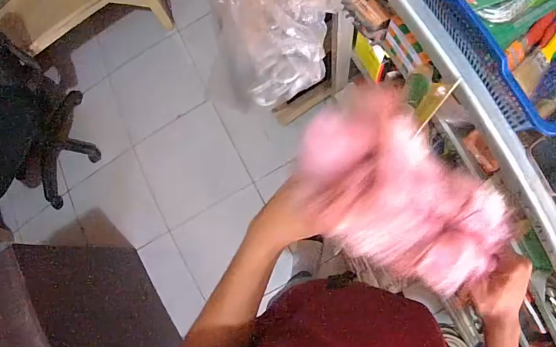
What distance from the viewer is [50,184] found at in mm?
1595

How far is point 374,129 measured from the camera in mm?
239

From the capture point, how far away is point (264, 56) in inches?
29.98

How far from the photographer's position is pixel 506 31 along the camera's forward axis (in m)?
0.380

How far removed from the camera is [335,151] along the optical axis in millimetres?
246

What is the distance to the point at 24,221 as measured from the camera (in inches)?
60.74

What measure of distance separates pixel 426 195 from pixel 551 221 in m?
0.259

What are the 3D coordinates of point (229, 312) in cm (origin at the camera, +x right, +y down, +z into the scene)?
(-5.1, 13.5, 35.9)

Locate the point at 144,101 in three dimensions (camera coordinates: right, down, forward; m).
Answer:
(-0.613, -0.318, 1.664)

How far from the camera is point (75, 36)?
5.508 ft

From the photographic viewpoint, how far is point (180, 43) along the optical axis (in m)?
1.696

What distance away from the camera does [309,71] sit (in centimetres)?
79.9

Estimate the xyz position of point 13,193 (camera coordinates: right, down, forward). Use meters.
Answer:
(-1.253, 0.099, 1.490)
